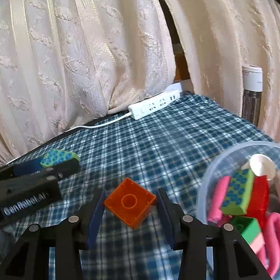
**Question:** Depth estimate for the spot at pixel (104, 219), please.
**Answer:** 18.0 centimetres

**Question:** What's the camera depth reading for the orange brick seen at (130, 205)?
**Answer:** 10.6 centimetres

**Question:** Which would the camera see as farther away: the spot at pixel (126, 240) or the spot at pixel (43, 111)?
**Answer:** the spot at pixel (43, 111)

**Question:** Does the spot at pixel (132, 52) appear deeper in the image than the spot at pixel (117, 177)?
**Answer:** yes

